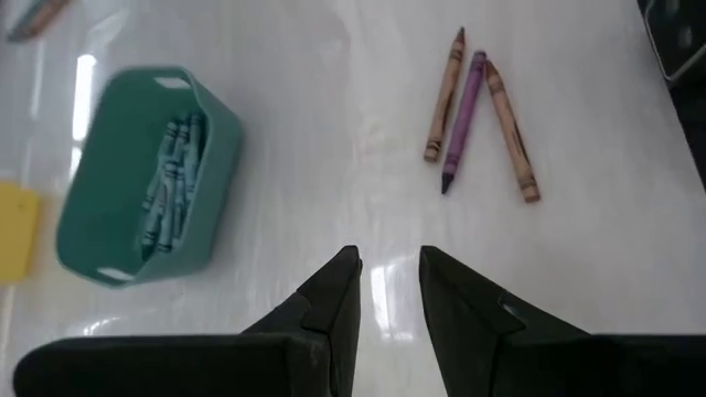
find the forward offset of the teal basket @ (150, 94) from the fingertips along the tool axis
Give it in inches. 8.0 inches
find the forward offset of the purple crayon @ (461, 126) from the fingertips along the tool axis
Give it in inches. 5.0 inches
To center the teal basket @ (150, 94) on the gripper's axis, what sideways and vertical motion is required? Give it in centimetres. 17.8 centimetres to the left and 3.9 centimetres up
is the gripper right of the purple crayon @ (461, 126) no
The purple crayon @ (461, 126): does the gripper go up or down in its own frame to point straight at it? up
